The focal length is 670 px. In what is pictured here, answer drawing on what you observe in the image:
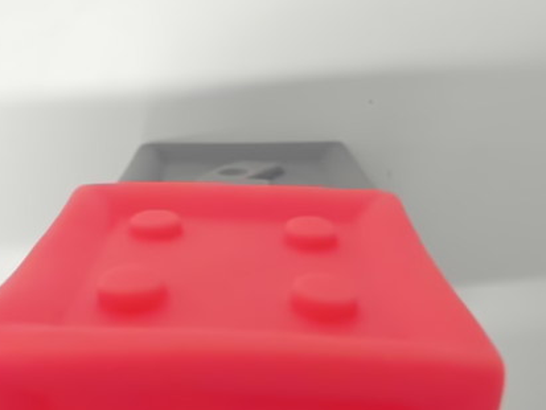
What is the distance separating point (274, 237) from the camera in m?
0.093

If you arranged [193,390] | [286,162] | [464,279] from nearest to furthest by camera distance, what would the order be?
1. [193,390]
2. [286,162]
3. [464,279]

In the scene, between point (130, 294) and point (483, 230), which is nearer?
point (130, 294)

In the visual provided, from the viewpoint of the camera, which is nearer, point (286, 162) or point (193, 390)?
point (193, 390)

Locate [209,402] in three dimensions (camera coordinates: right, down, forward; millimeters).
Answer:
(-7, 20, 69)

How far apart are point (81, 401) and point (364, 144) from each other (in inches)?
4.82

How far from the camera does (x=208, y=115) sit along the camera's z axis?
0.173m

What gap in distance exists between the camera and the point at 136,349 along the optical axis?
0.221ft

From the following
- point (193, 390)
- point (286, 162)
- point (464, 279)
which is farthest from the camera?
point (464, 279)

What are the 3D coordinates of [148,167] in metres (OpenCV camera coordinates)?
(-0.030, -0.009, 0.160)

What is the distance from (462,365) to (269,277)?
24 millimetres

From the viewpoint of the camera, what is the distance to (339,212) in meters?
0.101

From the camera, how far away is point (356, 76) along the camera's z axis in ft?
0.563

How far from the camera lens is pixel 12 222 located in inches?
7.10

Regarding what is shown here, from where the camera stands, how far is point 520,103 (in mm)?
175

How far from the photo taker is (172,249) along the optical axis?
0.087 meters

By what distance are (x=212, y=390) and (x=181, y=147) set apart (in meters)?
0.113

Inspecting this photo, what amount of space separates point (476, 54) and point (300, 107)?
0.046m

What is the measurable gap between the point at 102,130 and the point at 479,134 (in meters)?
0.098

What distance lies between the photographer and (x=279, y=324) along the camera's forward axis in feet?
0.235

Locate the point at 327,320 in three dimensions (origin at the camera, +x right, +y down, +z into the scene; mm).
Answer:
(6, 13, 73)

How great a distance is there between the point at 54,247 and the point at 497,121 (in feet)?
0.423

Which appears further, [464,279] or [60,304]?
[464,279]
